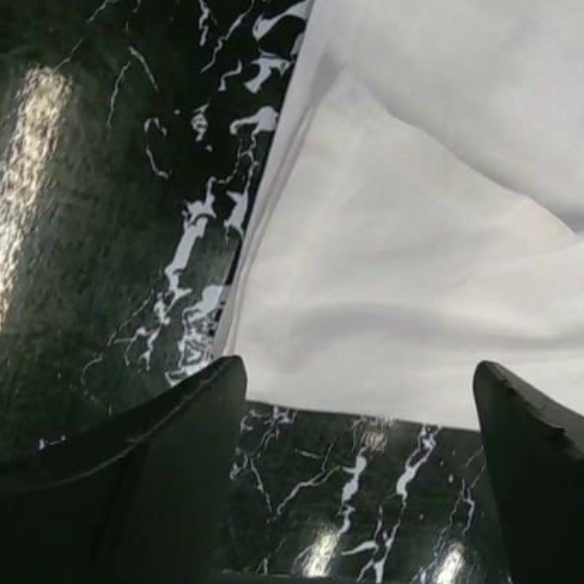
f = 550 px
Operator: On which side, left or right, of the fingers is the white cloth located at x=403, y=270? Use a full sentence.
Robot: The side of the gripper that the white cloth located at x=403, y=270 is on is the right.
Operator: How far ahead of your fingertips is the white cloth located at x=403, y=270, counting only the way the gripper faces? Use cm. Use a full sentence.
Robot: Counting only the direction the gripper points, the white cloth located at x=403, y=270 is ahead of the jaw tips by 9.8 centimeters.
